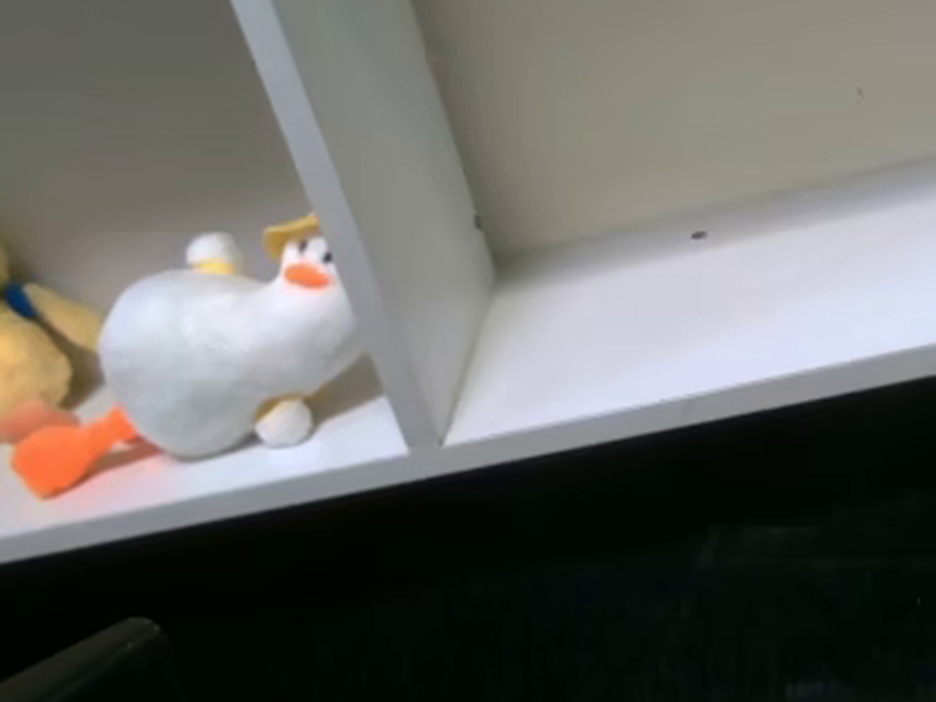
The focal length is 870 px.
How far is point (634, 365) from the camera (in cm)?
34.2
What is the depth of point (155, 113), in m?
0.413
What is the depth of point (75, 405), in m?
0.447
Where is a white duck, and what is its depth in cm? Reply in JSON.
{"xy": [227, 344], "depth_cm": 33.5}
